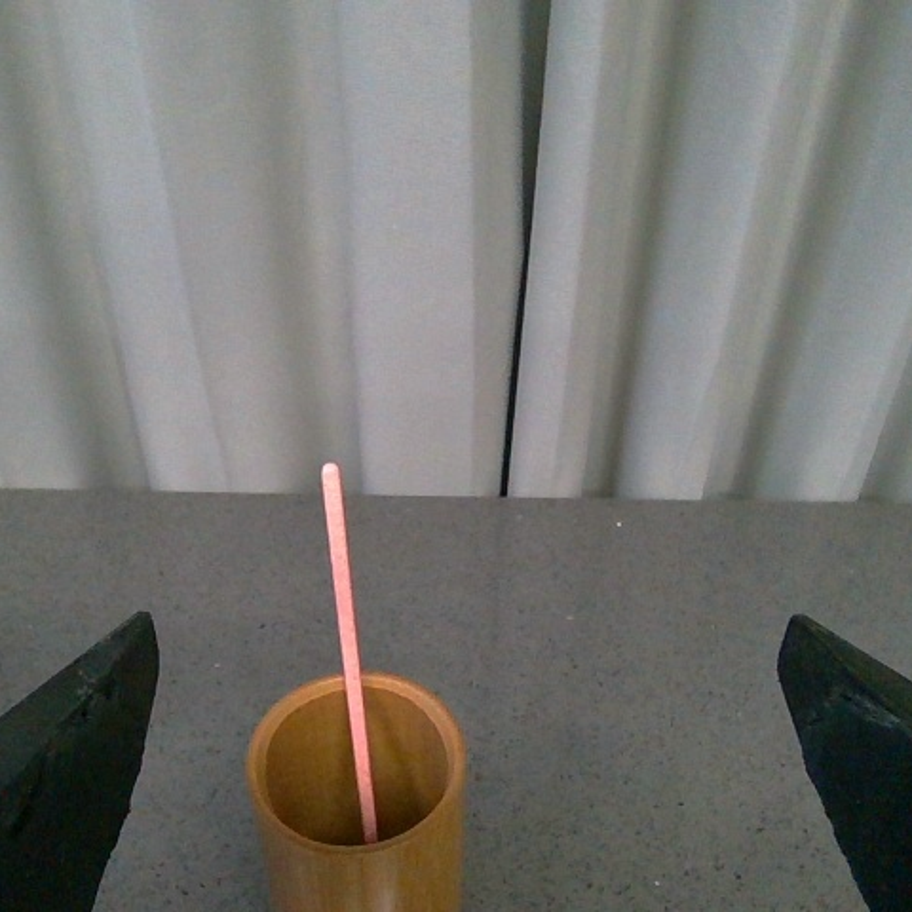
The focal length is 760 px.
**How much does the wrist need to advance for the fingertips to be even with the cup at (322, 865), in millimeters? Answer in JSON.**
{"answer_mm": 73}

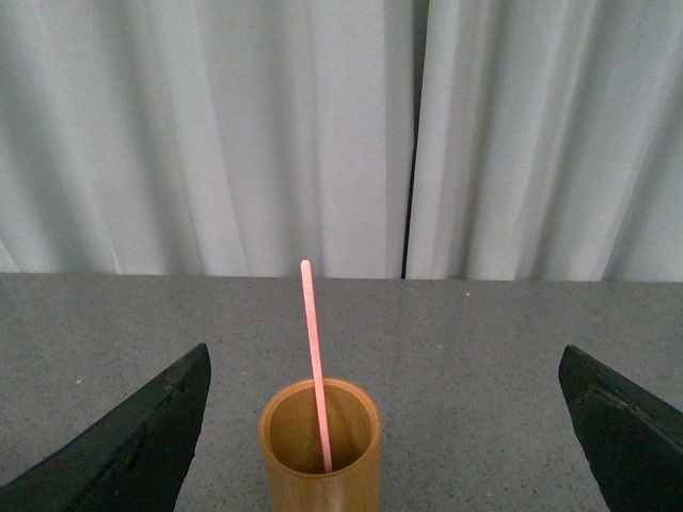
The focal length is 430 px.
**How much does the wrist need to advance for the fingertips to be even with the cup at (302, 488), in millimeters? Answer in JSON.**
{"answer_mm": 74}

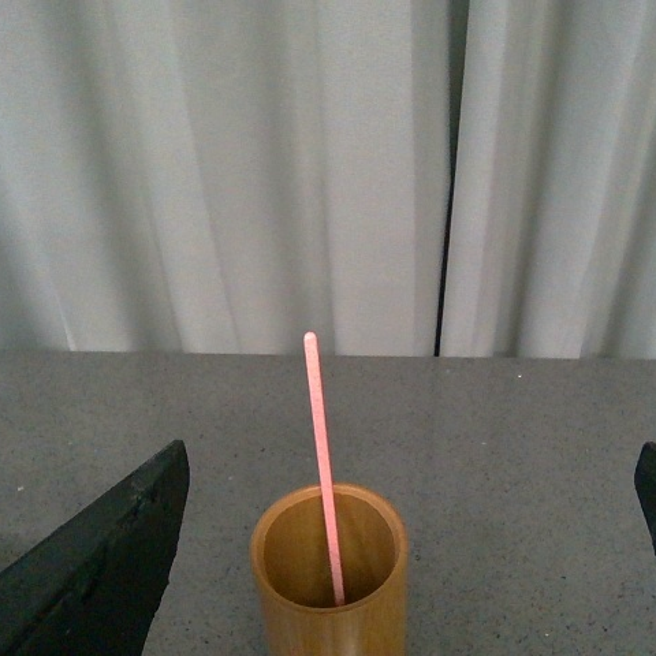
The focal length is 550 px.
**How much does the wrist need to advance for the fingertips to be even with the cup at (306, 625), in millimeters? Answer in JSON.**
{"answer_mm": 73}

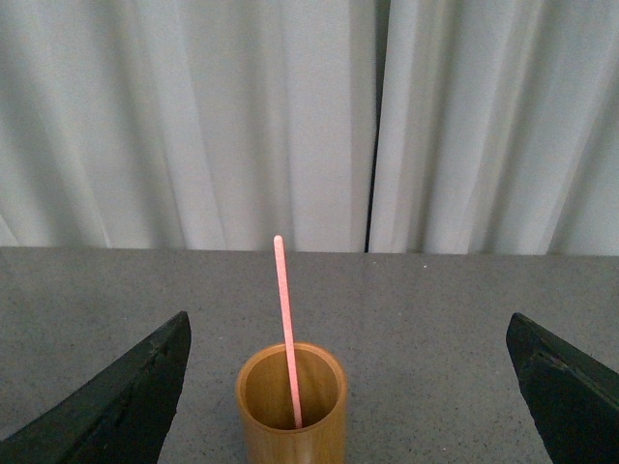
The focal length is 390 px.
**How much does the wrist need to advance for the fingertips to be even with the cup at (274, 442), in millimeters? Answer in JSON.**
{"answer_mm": 73}

